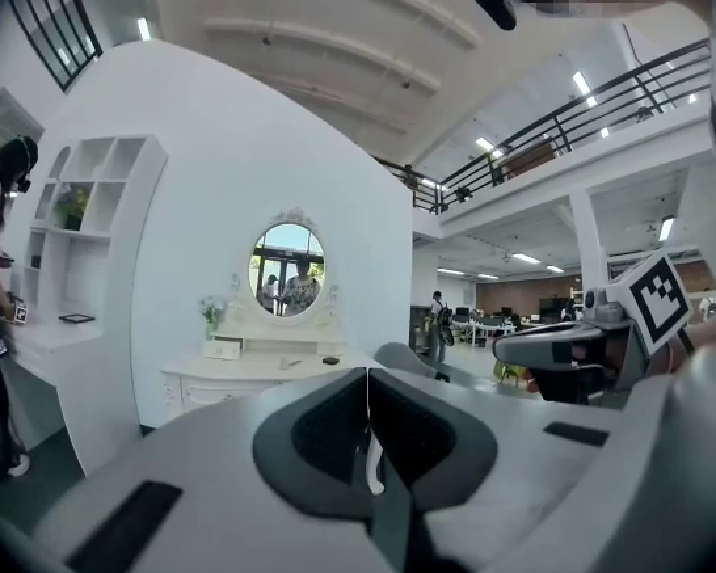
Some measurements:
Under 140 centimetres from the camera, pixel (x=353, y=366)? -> Yes
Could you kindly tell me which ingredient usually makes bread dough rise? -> Yeast
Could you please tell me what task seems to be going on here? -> Recording movements with hand-held grippers
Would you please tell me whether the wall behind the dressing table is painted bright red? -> No, the wall behind the dressing table is white.
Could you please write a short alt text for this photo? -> A wide-angle view from a gripper shows a white dressing table with an oval mirror in a large, open indoor space.
